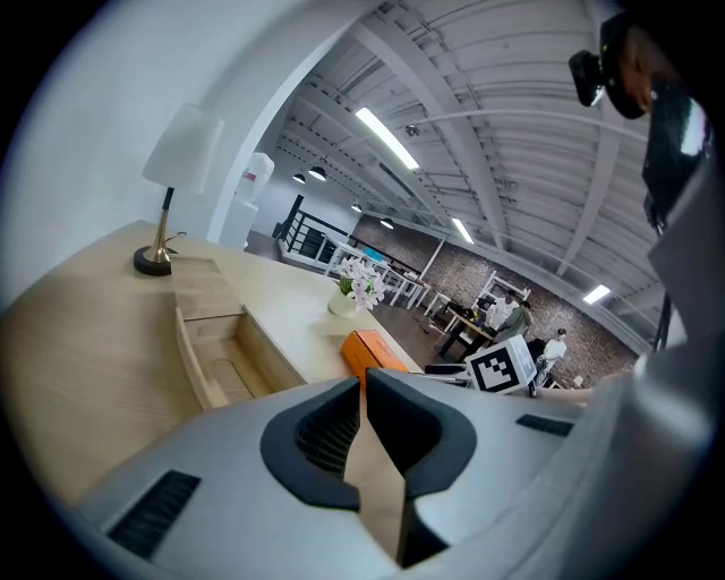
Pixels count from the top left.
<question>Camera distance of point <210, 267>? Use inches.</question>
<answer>11.9</answer>
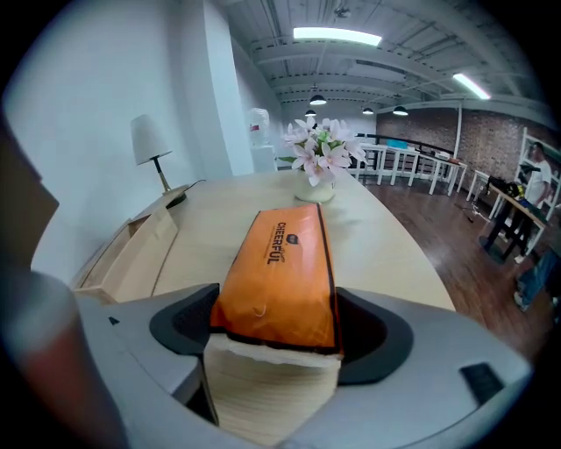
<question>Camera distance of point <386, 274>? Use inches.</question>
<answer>5.6</answer>
